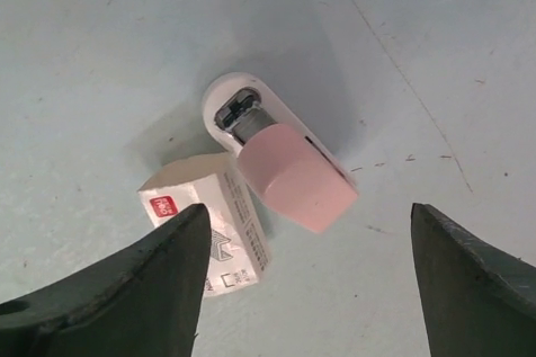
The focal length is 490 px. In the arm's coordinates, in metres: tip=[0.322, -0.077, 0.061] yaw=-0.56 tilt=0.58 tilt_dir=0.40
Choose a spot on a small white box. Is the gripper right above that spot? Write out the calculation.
Small white box: at (201, 179)
Going straight down, the gripper lands at: (300, 204)
Error right in the picture ≈ -0.028 m
Error up in the picture ≈ 0.003 m
Picture right, in the arm's axes = (cos(yaw), sin(yaw)) = (cos(-0.56), sin(-0.56)) = (0.847, -0.531)
Picture up, in the arm's axes = (-sin(yaw), cos(yaw)) = (0.531, 0.847)
Move = error right × picture right + error up × picture up = -0.028 × (0.847, -0.531) + 0.003 × (0.531, 0.847) = (-0.022, 0.017) m
Target = tip + move = (0.322, -0.077) + (-0.022, 0.017) = (0.300, -0.060) m
Length of the move = √((-0.022)² + 0.017²) = 0.028 m
Lined up (within 0.02 m)? 0.028 ≥ 0.02, so no
